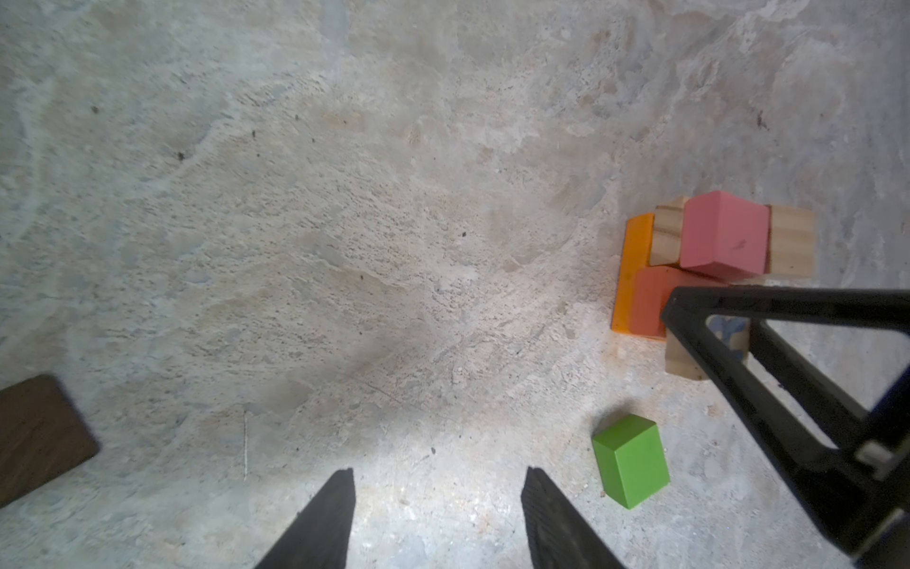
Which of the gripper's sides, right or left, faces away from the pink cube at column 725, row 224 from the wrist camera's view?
left
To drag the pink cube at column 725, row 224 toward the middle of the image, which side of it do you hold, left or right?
left
